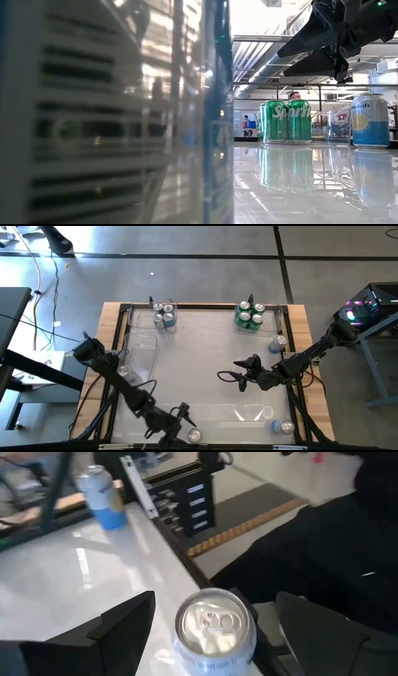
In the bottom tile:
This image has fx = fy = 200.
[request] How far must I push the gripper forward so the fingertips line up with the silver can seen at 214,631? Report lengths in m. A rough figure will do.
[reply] 0.02 m.
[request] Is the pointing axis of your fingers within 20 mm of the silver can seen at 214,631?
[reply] No.
